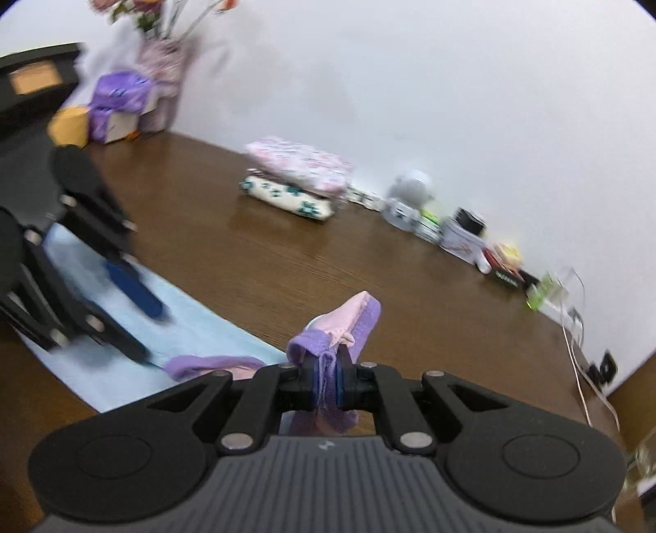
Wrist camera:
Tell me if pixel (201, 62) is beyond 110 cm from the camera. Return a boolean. false
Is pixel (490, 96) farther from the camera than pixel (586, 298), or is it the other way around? pixel (586, 298)
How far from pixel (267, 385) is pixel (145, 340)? 18.0 cm
